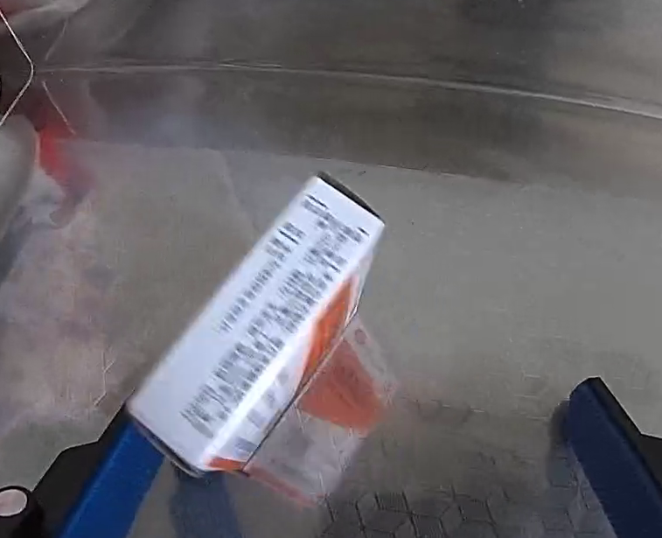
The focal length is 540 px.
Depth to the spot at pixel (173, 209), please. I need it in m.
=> 0.155 meters
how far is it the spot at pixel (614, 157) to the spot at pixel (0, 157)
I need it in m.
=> 0.220 meters
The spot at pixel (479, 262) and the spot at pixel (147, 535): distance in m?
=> 0.107 meters
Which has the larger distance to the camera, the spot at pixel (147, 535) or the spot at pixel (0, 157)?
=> the spot at pixel (0, 157)
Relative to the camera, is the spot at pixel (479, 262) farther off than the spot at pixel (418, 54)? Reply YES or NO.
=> NO
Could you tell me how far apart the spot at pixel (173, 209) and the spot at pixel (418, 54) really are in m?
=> 0.091 meters
